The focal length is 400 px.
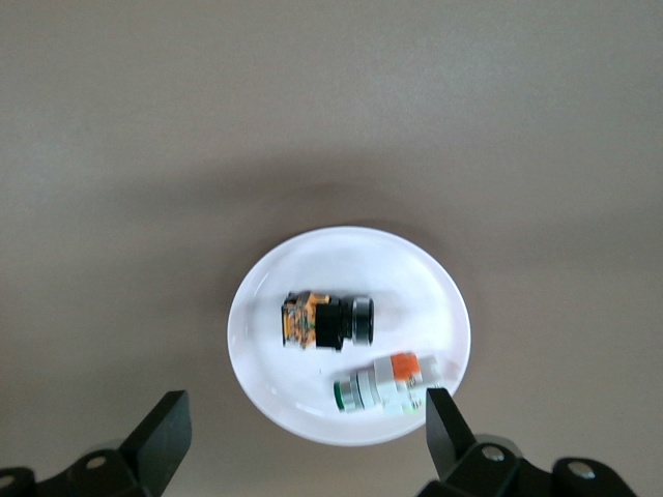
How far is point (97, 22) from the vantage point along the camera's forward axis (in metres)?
0.265

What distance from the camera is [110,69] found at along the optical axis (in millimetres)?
274

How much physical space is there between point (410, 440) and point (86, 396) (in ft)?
0.944

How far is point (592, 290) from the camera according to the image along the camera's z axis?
30.5 cm

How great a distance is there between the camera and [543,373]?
0.327 metres

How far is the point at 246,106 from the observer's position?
277 mm

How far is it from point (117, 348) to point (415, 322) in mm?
249

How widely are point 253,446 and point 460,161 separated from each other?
0.299 metres

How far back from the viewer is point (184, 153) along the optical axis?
288 millimetres

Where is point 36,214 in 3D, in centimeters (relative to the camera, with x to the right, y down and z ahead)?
(-22.8, -2.7, 30.5)

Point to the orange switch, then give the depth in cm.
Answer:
(327, 320), 28.8 cm

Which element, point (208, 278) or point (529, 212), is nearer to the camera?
point (529, 212)

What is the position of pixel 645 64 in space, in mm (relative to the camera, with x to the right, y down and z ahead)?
(205, -122, 261)

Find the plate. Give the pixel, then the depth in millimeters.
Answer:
(341, 268), 305 millimeters

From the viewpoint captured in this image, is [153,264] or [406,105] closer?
[406,105]

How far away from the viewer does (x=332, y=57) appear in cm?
26.6

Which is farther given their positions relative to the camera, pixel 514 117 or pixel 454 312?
pixel 454 312

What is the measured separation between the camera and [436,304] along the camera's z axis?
30.9 centimetres

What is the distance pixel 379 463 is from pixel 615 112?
1.099 ft
